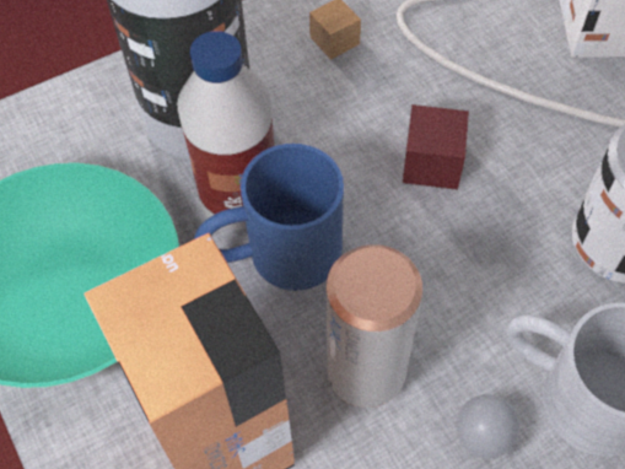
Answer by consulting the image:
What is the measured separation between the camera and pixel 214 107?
0.549 meters

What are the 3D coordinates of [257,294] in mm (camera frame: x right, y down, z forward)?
(-39, 42, 634)

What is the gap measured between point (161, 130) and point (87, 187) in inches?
2.71

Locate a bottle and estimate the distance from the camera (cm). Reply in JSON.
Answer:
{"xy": [222, 120], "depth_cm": 55.4}

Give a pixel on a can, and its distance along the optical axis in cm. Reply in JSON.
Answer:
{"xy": [371, 323], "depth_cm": 47.6}

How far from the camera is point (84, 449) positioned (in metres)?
0.582

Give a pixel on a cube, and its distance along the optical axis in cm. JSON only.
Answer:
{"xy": [435, 146], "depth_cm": 64.2}

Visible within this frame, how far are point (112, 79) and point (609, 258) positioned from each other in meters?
0.415

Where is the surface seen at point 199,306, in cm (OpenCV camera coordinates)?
(-5.2, 3.3, 41.8)

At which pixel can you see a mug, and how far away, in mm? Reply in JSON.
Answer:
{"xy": [289, 200], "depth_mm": 648}

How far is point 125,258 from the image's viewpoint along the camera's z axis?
64.4cm

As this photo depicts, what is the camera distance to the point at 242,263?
25.44 inches

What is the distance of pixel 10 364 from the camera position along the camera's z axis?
593 millimetres

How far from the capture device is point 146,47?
58.5cm

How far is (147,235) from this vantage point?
63.6cm

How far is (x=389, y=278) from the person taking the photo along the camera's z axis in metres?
0.488

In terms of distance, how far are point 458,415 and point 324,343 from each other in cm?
10.7

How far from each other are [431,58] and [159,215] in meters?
0.272
